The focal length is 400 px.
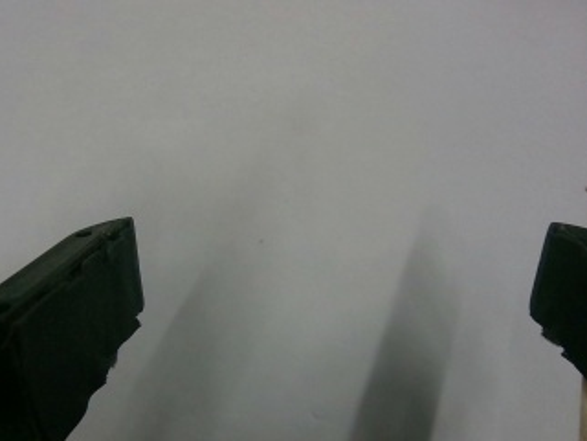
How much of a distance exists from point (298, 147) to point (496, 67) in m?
0.114

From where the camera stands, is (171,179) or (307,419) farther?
(171,179)

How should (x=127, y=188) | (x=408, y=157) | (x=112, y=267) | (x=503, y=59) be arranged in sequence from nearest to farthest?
(x=112, y=267), (x=127, y=188), (x=408, y=157), (x=503, y=59)

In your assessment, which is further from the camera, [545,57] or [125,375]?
[545,57]

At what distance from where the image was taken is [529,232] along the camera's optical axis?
14.5cm

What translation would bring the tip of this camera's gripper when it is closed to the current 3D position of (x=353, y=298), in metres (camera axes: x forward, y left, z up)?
(0.010, -0.007, -0.017)

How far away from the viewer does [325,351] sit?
114 millimetres

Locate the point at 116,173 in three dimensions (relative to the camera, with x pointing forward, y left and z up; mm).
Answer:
(130, 58, 15)

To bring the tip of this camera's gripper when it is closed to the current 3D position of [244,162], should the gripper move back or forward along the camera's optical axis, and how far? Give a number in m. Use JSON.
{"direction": "forward", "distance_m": 0.027}

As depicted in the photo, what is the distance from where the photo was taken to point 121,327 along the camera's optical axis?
0.080 metres

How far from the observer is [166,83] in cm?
15.1

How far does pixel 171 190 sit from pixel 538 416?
5.18 inches

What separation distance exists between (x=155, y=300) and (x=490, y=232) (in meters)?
0.116

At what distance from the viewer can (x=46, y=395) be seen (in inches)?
2.40

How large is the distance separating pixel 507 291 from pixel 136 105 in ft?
0.475

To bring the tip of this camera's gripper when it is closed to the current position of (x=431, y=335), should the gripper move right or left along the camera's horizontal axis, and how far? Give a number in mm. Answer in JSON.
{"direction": "right", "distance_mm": 31}

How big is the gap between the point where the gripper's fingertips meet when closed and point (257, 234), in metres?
0.027

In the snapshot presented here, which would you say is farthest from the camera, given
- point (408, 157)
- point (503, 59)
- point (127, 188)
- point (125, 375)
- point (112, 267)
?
point (503, 59)

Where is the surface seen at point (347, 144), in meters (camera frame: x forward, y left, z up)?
(0.151, -0.021, 0.029)

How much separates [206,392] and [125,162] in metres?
0.077

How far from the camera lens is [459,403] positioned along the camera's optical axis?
4.45 inches

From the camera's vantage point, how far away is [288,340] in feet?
0.374

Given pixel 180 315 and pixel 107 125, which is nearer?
pixel 180 315

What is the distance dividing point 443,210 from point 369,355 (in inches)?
2.39

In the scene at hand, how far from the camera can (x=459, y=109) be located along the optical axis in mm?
170

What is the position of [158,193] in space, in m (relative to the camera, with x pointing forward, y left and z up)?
(0.129, 0.044, 0.009)

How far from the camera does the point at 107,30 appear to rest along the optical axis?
0.160 metres
